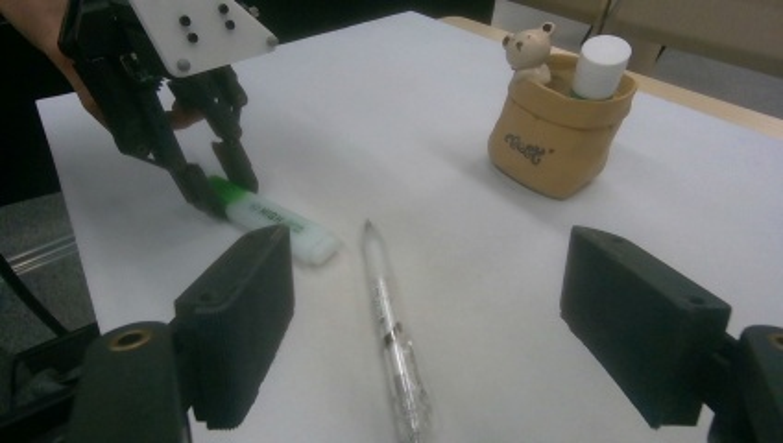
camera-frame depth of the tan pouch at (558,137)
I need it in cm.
Close to 25.8 cm.
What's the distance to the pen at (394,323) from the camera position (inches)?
The camera is 8.0 in from the pen at (394,323).
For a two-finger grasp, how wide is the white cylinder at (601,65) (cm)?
Something like 2.5 cm.
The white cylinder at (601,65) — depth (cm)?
22.0 cm from the camera.
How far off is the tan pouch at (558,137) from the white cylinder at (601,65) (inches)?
They're about 2.0 in apart.
